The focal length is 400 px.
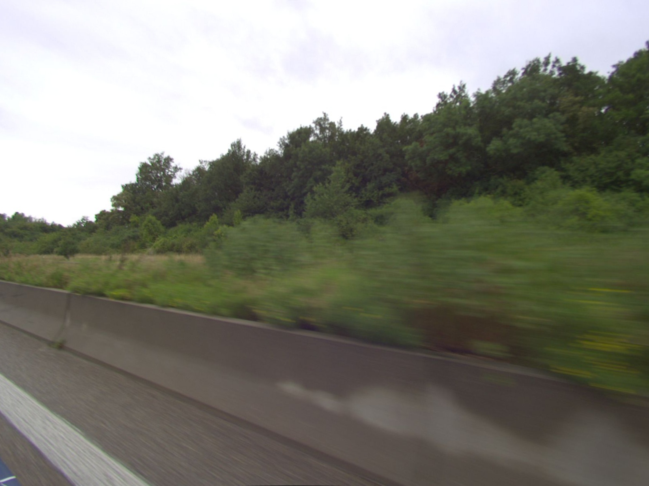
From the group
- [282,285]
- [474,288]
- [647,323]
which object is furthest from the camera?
[282,285]

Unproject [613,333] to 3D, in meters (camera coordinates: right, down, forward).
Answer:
(1.43, 0.44, 2.12)

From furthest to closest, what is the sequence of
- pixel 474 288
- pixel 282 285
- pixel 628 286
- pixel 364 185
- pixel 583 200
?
1. pixel 364 185
2. pixel 583 200
3. pixel 282 285
4. pixel 474 288
5. pixel 628 286

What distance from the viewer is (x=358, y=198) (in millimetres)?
48115

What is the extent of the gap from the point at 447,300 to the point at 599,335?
2.85 feet

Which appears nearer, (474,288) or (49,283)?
(474,288)

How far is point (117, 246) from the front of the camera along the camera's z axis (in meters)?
67.2

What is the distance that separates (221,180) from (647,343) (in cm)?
6630

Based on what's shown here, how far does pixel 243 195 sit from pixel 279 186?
5.44 meters

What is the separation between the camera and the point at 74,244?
63.8 m

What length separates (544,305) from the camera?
2.33 metres

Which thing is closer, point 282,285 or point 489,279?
point 489,279

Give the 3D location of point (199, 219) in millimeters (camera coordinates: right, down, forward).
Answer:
(-21573, -4025, 68421)

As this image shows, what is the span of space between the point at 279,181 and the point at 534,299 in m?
55.9

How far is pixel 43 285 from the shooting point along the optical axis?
23.3 feet

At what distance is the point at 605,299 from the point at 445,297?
78cm

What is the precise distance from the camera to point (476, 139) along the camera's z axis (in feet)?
8.11

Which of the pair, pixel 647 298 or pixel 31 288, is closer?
pixel 647 298

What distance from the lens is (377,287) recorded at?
3.30 metres

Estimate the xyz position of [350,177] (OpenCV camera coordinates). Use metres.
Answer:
(2.97, -7.53, 47.94)

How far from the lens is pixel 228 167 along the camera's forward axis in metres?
64.7

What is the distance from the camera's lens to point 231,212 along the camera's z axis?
56.6 m

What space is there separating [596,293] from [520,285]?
0.34m
